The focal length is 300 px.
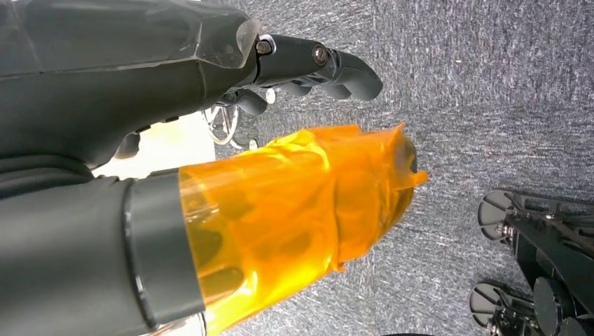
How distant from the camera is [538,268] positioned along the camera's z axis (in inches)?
15.61

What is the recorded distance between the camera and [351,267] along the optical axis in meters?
0.824
